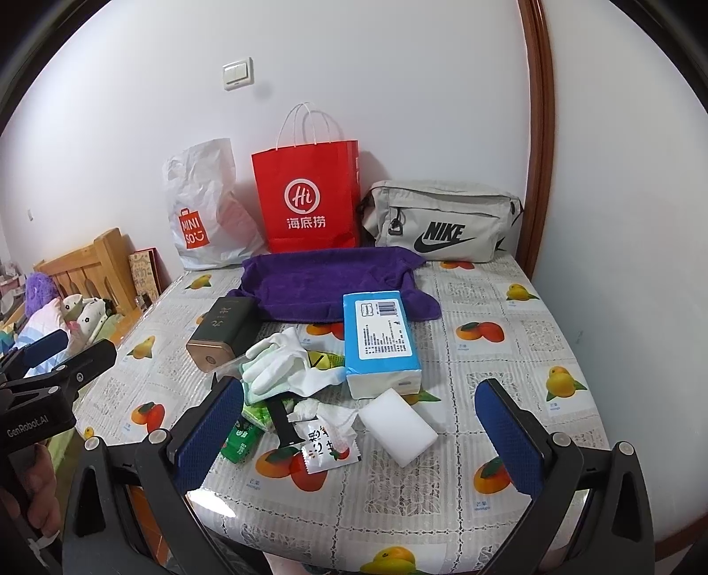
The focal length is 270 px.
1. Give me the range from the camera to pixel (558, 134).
about 45.7 cm
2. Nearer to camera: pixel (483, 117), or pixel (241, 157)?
pixel (483, 117)
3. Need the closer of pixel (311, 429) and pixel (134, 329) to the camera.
pixel (311, 429)
